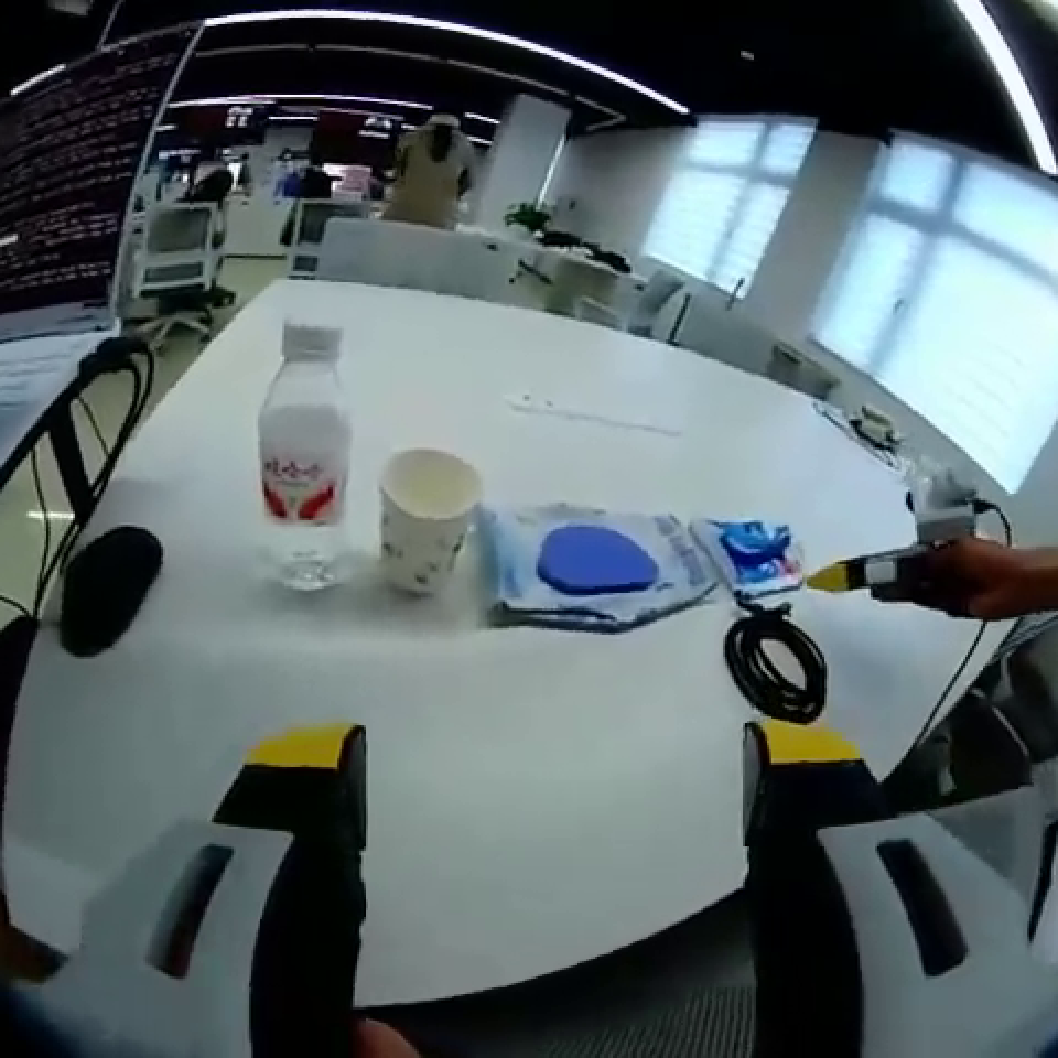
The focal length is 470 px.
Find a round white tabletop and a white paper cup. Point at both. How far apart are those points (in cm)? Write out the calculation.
Round white tabletop: at (565, 750), depth ≈ 25.1 cm
White paper cup: at (428, 519), depth ≈ 25.6 cm
Offset in the image plane ≈ 15.6 cm
Depth offset = 25.6 − 25.1 = 0.5 cm
Straight-line distance = √(offset in the image plane² + depth offset²) = √(15.6² + 0.5²) = 15.6 cm
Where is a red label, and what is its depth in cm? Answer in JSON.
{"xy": [305, 459], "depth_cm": 21.6}
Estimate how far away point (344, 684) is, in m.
0.24
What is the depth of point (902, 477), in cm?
123.8
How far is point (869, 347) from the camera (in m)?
2.24
